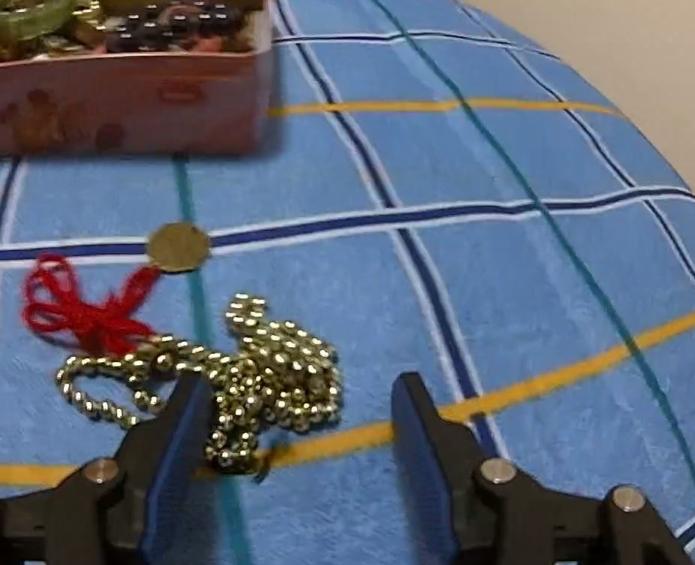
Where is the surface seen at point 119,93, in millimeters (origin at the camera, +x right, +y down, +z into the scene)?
(-87, -73, 151)

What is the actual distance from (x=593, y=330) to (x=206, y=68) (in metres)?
0.178

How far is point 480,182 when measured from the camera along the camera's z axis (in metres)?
0.203

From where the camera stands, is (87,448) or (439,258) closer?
(87,448)

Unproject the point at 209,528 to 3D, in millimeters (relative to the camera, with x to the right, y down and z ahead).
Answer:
(-34, 64, 103)

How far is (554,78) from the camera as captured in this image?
283 mm

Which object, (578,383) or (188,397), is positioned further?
(578,383)

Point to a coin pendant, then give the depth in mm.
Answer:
(178, 247), 152 mm

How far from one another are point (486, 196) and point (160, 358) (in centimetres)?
15.0

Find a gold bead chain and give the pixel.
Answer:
(268,379)

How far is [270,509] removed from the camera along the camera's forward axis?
0.110 meters

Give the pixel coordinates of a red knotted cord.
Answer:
(80, 315)

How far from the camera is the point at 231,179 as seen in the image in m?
0.176

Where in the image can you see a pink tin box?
(73,116)

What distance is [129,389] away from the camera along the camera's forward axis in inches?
4.73

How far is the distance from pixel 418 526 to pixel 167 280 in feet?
0.359

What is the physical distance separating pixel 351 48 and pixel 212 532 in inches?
10.32

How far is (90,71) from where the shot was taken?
0.140 m

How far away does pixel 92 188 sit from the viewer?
15.9 cm

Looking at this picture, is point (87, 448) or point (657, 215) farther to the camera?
point (657, 215)

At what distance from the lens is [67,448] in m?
0.105
